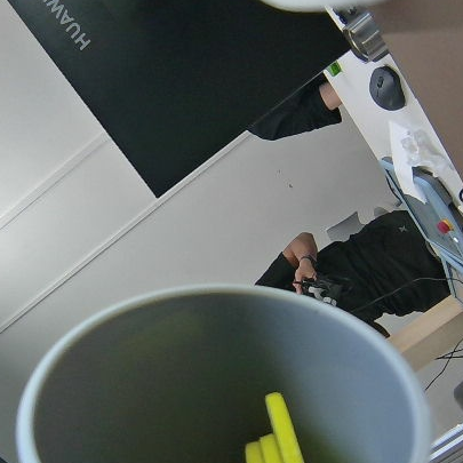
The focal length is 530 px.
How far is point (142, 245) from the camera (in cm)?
276.0
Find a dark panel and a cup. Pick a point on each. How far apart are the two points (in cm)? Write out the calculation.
Dark panel: pixel (152, 89), depth ≈ 69.7 cm
Cup: pixel (231, 293), depth ≈ 13.7 cm
Gap across the image ≈ 23.6 cm
Depth gap = 69.7 - 13.7 = 56.0 cm
Distance = √(gap across the image² + depth gap²) = √(23.6² + 56.0²) = 60.8 cm
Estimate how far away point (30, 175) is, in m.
2.584
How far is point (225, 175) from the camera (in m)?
2.663
